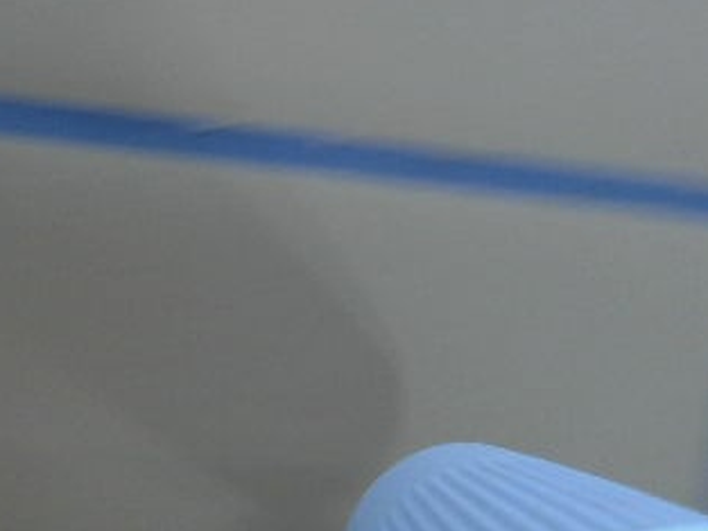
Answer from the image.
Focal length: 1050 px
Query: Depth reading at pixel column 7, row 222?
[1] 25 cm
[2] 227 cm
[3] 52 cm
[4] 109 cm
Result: 1
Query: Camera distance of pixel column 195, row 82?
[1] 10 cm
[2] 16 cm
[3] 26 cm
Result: 3
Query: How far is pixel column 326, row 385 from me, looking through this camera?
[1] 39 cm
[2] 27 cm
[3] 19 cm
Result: 2
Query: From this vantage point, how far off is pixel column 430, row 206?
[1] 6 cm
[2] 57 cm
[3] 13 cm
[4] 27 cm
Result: 4
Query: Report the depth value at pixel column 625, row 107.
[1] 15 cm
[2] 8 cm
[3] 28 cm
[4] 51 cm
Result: 3
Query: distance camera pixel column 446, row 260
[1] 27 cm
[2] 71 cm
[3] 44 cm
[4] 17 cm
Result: 1
